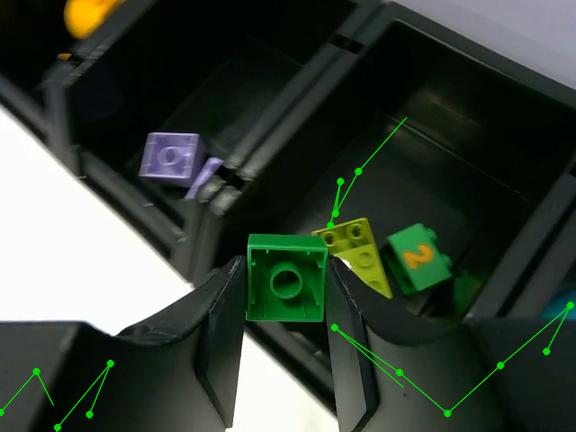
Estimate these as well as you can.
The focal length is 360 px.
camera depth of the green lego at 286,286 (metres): 0.140
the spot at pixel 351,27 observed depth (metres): 0.175
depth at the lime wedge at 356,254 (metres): 0.196
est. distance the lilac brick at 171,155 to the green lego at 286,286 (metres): 0.134
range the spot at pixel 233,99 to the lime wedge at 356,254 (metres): 0.148
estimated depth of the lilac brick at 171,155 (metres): 0.229
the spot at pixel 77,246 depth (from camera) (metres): 0.248
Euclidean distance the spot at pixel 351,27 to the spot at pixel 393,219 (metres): 0.111
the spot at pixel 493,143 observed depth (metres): 0.195
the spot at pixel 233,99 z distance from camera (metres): 0.262
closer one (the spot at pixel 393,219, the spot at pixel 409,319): spot at pixel 409,319
